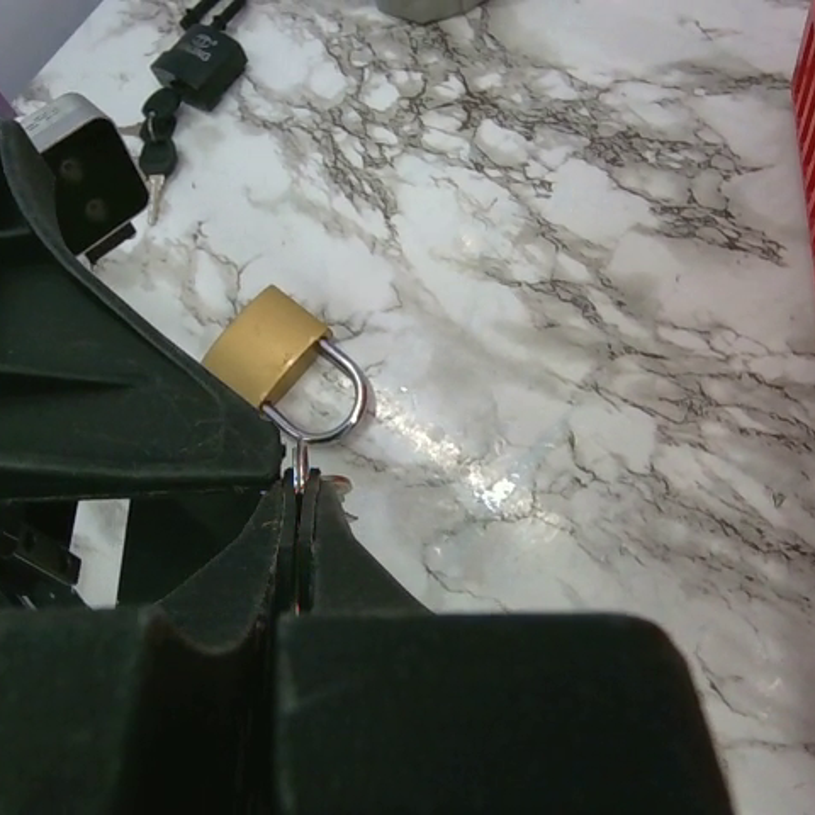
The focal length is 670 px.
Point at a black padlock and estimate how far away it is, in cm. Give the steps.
Position in the image: (204, 63)
Edge pixels: (178, 91), (226, 34)
Size in pixels = √((226 − 178)² + (91 − 34)²) = 75 px
Real size ≈ 5.2 cm
Distance from the camera = focal length × real size ÷ size in pixels = 670 × 5.2 ÷ 75 = 46.5 cm
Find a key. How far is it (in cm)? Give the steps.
Position in the image: (160, 153)
Edge pixels: (157, 141), (157, 214)
Size in pixels = 214 − 141 = 73 px
Real size ≈ 5.3 cm
Distance from the camera = focal length × real size ÷ size in pixels = 670 × 5.3 ÷ 73 = 48.6 cm
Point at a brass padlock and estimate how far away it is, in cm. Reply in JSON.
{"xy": [269, 347], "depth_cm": 38.0}
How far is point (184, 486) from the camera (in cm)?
13.0
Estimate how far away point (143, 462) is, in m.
0.131
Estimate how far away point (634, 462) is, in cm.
31.8
